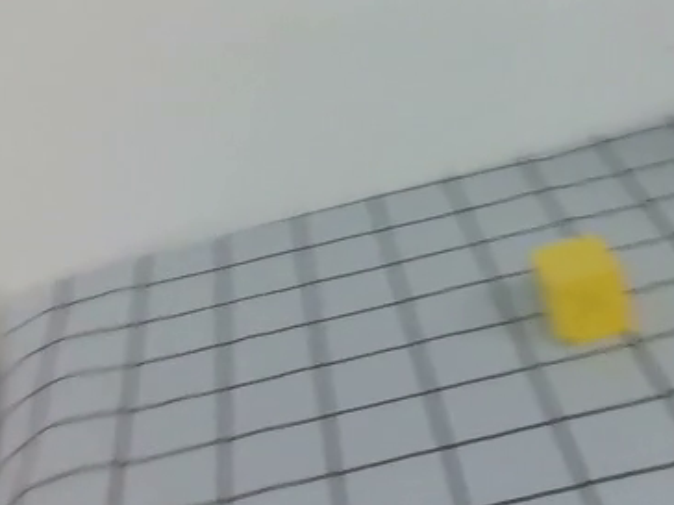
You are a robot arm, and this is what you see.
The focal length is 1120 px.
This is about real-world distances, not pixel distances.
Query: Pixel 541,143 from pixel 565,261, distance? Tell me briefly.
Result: I'd say 19.5 centimetres.
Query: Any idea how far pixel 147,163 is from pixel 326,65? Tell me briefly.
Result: Best guess: 12.0 centimetres.
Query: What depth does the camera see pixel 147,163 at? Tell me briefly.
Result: Somewhere near 66.4 centimetres.
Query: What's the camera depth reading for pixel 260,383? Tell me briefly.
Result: Approximately 54.7 centimetres.
